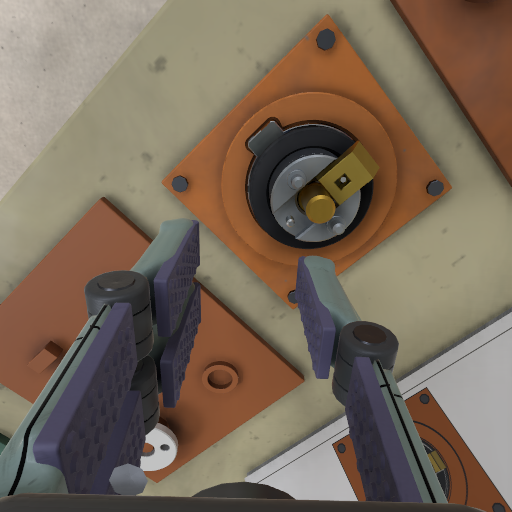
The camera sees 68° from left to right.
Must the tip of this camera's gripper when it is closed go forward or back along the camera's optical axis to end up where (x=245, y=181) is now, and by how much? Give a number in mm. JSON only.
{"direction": "forward", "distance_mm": 47}

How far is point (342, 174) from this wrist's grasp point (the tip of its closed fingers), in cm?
6.4

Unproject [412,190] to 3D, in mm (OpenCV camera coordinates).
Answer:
(77, -32, 186)

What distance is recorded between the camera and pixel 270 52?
0.546ft

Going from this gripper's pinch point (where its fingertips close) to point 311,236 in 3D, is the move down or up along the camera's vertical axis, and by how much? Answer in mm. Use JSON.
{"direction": "up", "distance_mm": 23}

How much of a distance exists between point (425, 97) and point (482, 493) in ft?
0.655

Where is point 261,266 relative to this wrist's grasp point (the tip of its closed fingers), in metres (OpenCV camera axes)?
(0.006, -0.009, 0.070)

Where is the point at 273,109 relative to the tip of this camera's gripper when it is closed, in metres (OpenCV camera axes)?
(0.011, -0.079, 0.034)

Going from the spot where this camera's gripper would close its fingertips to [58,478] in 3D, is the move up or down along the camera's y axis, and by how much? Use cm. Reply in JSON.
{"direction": "down", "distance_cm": 1.6}

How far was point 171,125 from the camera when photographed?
0.585ft

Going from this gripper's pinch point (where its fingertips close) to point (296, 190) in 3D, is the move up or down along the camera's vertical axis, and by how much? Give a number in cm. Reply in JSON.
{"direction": "up", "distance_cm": 4.2}

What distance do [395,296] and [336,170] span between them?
10.1 centimetres

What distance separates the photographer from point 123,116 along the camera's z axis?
0.580ft

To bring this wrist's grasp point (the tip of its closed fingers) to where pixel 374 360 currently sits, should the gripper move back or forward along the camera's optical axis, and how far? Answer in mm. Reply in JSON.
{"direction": "back", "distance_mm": 41}

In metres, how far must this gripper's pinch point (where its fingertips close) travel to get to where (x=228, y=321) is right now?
0.089

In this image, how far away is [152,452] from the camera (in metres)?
0.239

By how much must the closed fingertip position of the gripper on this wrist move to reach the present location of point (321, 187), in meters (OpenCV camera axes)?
(0.031, -0.044, 0.027)

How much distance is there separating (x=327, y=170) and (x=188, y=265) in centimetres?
7.0

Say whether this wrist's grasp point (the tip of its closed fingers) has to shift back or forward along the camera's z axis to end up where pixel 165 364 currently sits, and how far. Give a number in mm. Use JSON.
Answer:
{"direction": "back", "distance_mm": 25}

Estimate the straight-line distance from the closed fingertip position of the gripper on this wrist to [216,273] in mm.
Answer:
81
